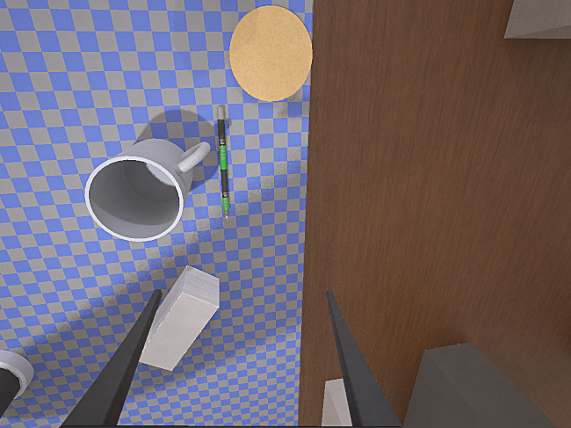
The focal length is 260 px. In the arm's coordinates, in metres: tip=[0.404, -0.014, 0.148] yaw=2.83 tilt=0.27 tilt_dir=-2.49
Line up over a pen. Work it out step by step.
Pen: pixel (223, 158)
Going straight down, the gripper lands at: (228, 171)
Error right in the picture ≈ -0.006 m
Error up in the picture ≈ 0.019 m
Picture right, in the arm's axes = (cos(yaw), sin(yaw)) = (cos(2.83), sin(2.83)) = (-0.952, 0.307)
Picture up, in the arm's axes = (-sin(yaw), cos(yaw)) = (-0.307, -0.952)
Move = error right × picture right + error up × picture up = -0.006 × (-0.952, 0.307) + 0.019 × (-0.307, -0.952) = (0.000, -0.020) m
Goal = tip + move = (0.404, -0.014) + (0.000, -0.020) = (0.404, -0.034) m
Length of the move = √(0.000² + (-0.020)²) = 0.02000 m
Lined up to begin with (within 0.02 m)? 0.02000 ≥ 0.02, so no
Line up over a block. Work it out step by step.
Block: pixel (181, 318)
Going straight down, the gripper lands at: (228, 171)
Error right in the picture ≈ -0.071 m
Error up in the picture ≈ -0.176 m
Picture right, in the arm's axes = (cos(yaw), sin(yaw)) = (cos(2.83), sin(2.83)) = (-0.952, 0.307)
Picture up, in the arm's axes = (-sin(yaw), cos(yaw)) = (-0.307, -0.952)
Move = error right × picture right + error up × picture up = -0.071 × (-0.952, 0.307) + (-0.176) × (-0.307, -0.952) = (0.122, 0.146) m
Goal = tip + move = (0.404, -0.014) + (0.122, 0.146) = (0.526, 0.132) m
Length of the move = √(0.122² + 0.146²) = 0.190 m
Lined up to begin with (within 0.02 m)? 0.190 ≥ 0.02, so no
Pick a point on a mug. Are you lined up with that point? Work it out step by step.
Mug: pixel (142, 189)
Going straight down, the gripper lands at: (228, 171)
Error right in the picture ≈ -0.107 m
Error up in the picture ≈ -0.018 m
Picture right, in the arm's axes = (cos(yaw), sin(yaw)) = (cos(2.83), sin(2.83)) = (-0.952, 0.307)
Picture up, in the arm's axes = (-sin(yaw), cos(yaw)) = (-0.307, -0.952)
Move = error right × picture right + error up × picture up = -0.107 × (-0.952, 0.307) + (-0.018) × (-0.307, -0.952) = (0.107, -0.016) m
Goal = tip + move = (0.404, -0.014) + (0.107, -0.016) = (0.511, -0.030) m
Length of the move = √(0.107² + (-0.016)²) = 0.108 m
Lined up (within 0.02 m)? 0.108 ≥ 0.02, so no
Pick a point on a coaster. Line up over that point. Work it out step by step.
Coaster: pixel (271, 53)
Going straight down, the gripper lands at: (228, 171)
Error right in the picture ≈ 0.052 m
Error up in the picture ≈ 0.135 m
Picture right, in the arm's axes = (cos(yaw), sin(yaw)) = (cos(2.83), sin(2.83)) = (-0.952, 0.307)
Picture up, in the arm's axes = (-sin(yaw), cos(yaw)) = (-0.307, -0.952)
Move = error right × picture right + error up × picture up = 0.052 × (-0.952, 0.307) + 0.135 × (-0.307, -0.952) = (-0.091, -0.113) m
Goal = tip + move = (0.404, -0.014) + (-0.091, -0.113) = (0.313, -0.127) m
Length of the move = √((-0.091)² + (-0.113)²) = 0.145 m
Lined up to begin with (within 0.02 m)? 0.145 ≥ 0.02, so no
